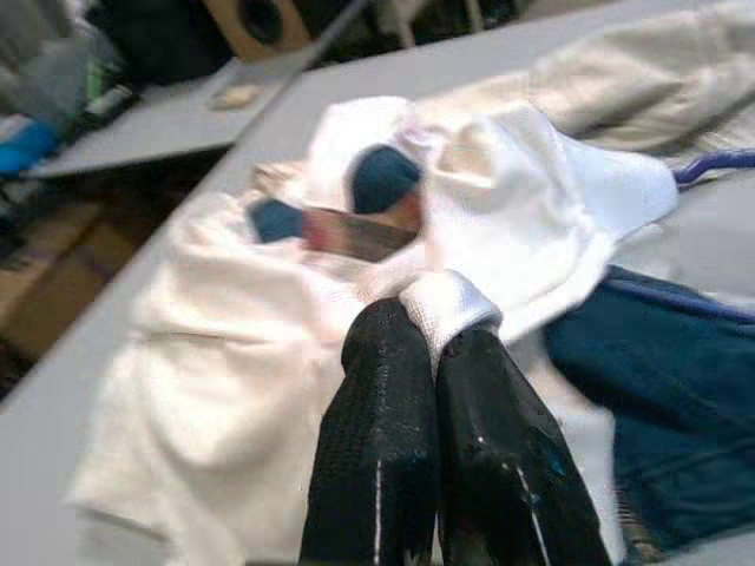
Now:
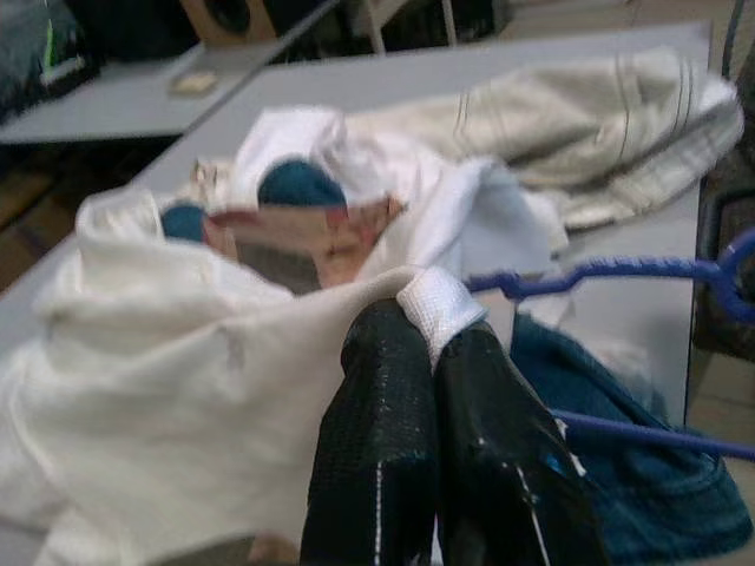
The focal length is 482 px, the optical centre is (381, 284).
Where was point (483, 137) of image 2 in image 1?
[556, 109]
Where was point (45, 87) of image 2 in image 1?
[91, 118]
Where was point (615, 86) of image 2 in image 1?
[696, 38]
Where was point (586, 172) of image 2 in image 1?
[671, 132]
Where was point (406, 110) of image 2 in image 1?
[466, 92]
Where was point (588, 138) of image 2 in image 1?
[669, 96]
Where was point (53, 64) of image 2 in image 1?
[97, 95]
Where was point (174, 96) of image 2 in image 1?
[217, 110]
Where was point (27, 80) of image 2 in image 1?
[74, 114]
